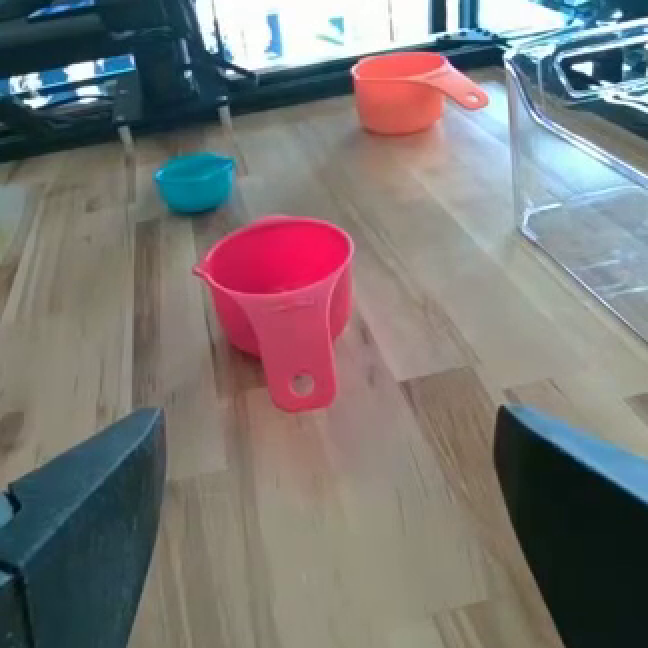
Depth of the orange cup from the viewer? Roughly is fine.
566mm

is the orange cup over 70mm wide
yes

